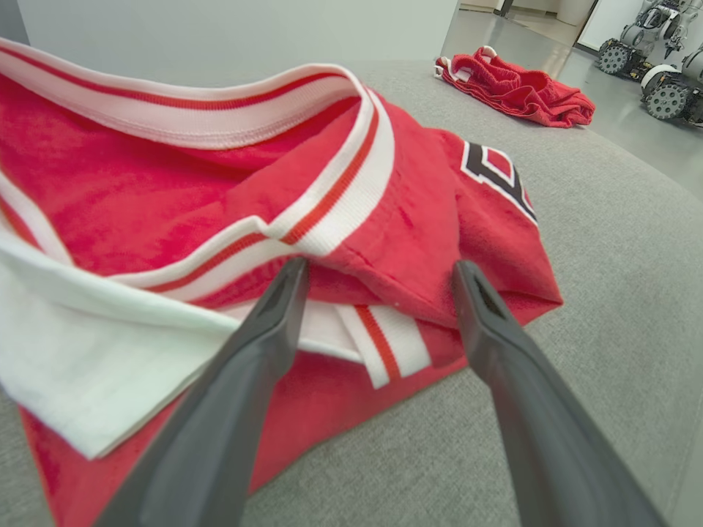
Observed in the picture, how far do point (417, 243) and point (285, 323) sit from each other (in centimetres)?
4.8

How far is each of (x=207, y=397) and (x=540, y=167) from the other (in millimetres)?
342

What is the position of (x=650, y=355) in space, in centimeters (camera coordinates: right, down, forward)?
(18.0, 5.6, 20.5)

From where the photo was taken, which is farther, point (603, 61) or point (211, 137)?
point (603, 61)

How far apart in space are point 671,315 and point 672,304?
0.039 ft

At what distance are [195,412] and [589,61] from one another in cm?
432.8

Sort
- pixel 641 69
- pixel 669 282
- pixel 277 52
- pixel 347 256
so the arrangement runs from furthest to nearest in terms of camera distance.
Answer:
1. pixel 641 69
2. pixel 277 52
3. pixel 669 282
4. pixel 347 256

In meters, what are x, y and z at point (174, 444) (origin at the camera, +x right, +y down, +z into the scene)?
(-0.028, 0.029, 0.058)

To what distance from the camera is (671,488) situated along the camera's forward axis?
6.19 inches

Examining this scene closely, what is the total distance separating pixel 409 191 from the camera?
4.48 inches

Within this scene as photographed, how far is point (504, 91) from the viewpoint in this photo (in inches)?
15.72

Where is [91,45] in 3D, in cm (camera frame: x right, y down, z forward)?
(-39.2, -32.9, 52.5)

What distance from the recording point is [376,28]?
0.831 m

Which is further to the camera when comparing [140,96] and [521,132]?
[521,132]

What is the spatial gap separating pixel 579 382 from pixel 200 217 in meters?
0.192

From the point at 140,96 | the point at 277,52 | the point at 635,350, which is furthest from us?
the point at 277,52

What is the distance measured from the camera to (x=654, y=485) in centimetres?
15.4

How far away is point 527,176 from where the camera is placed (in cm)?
29.8

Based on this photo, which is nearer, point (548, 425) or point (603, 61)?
point (548, 425)

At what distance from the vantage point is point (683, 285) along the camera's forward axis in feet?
0.857

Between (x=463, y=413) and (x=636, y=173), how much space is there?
39.3 cm

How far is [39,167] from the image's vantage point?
0.126 m

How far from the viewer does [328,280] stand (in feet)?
0.358
